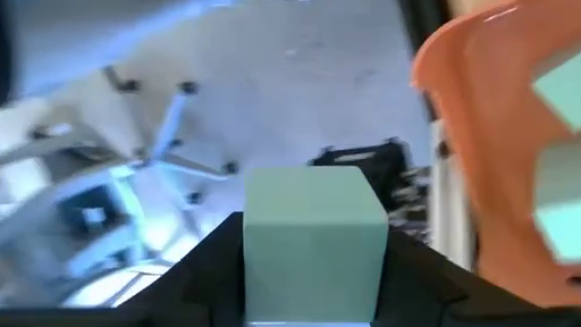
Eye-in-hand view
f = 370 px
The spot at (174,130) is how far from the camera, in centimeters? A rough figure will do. Looks like 161 cm.
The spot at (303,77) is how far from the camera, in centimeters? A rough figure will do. Looks like 120 cm.
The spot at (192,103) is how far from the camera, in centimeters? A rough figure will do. Looks like 152 cm.
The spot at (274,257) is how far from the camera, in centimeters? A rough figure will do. Looks like 8 cm.
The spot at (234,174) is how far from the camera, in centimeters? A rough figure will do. Looks like 161 cm.
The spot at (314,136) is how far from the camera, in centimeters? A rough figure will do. Looks like 130 cm.
